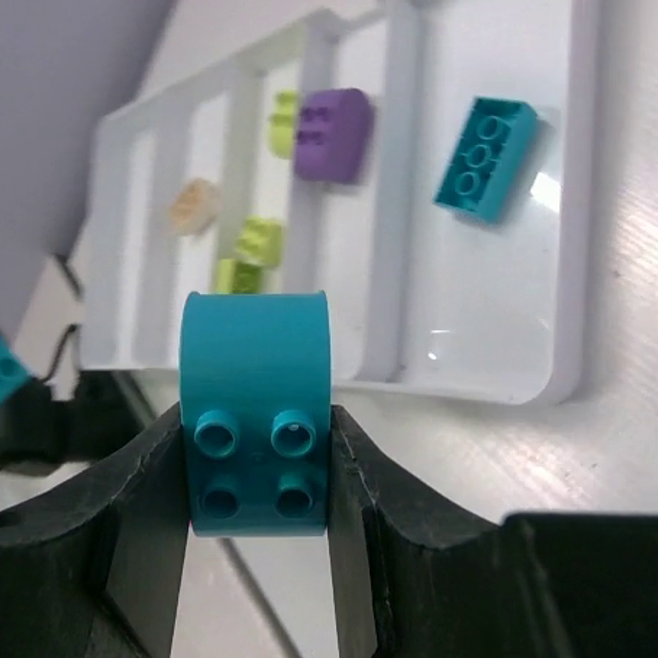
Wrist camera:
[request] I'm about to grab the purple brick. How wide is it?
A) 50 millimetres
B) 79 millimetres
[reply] A) 50 millimetres
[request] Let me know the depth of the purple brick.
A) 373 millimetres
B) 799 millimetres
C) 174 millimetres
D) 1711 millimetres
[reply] A) 373 millimetres
